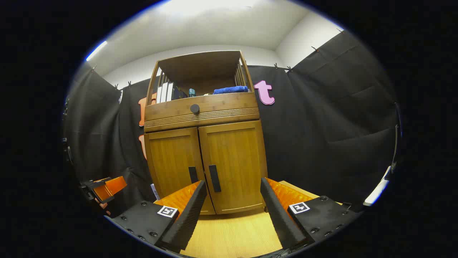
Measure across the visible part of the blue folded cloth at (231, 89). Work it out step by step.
True span ≈ 18.3 cm
Opposite edges: (213, 91), (248, 88)
Span in the image = √((248 − 213)² + (91 − 88)²) = 35 px
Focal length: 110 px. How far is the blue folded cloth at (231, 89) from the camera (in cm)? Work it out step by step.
Depth = focal length × true span ÷ span in the image = 110 × 18.3 ÷ 35 = 57.5 cm
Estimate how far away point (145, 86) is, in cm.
89.8
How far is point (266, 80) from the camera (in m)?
1.081
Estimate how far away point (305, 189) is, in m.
0.915
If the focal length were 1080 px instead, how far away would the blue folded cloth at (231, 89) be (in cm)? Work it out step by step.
Depth = focal length × true span ÷ span in the image = 1080 × 18.3 ÷ 35 = 564.7 cm
